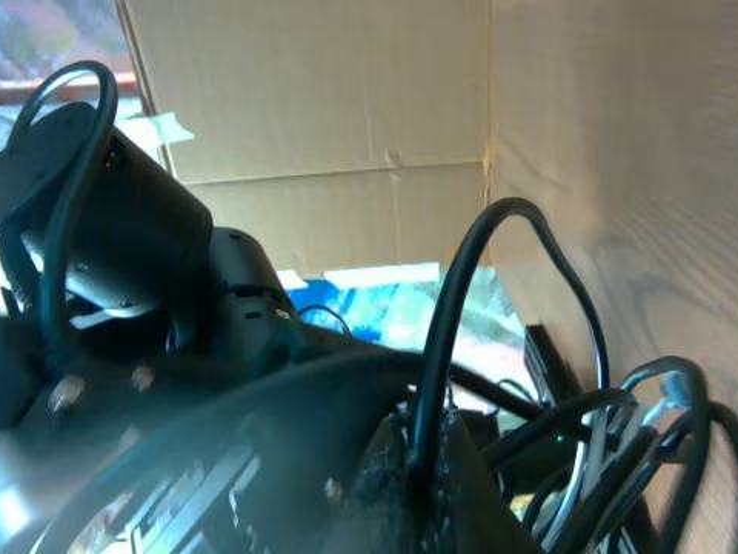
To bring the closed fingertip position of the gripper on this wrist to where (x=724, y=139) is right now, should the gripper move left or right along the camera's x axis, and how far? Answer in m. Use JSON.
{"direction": "right", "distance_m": 0.180}

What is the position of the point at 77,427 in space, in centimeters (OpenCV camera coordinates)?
(-6.8, 3.5, 12.1)

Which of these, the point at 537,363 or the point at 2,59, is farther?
the point at 2,59

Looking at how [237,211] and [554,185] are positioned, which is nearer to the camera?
[554,185]

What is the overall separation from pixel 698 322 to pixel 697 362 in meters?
0.026

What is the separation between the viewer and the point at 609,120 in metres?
0.387

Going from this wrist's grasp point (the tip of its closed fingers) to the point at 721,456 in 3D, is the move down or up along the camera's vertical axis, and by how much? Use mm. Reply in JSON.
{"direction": "down", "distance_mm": 70}

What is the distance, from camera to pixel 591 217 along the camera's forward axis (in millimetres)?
441

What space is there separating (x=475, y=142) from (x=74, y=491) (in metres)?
0.883

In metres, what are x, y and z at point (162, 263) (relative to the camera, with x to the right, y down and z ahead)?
(-0.073, -0.005, 0.184)

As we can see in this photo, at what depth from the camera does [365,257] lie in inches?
39.92

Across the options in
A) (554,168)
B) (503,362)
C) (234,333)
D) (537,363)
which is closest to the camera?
(234,333)

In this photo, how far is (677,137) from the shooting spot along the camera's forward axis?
291 mm

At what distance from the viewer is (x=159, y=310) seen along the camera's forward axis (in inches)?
7.56

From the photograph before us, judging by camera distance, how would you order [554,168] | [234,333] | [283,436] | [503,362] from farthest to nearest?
[503,362], [554,168], [234,333], [283,436]

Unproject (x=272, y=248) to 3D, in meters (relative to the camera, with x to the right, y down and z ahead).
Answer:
(-0.188, -0.057, 1.008)

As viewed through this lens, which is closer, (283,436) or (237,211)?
(283,436)

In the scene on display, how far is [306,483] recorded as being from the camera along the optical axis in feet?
0.449

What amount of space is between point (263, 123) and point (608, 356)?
2.329ft

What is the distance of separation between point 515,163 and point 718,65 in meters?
0.476

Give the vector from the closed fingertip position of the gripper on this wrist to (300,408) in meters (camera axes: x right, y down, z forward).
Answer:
(-0.026, 0.002, 0.048)

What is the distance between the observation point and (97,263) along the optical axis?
0.170 m

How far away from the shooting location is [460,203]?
96.0 cm

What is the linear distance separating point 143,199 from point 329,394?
0.093 m

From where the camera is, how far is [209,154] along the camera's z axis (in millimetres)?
932

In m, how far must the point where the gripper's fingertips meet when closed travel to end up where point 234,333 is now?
0.112

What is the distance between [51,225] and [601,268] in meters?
0.404
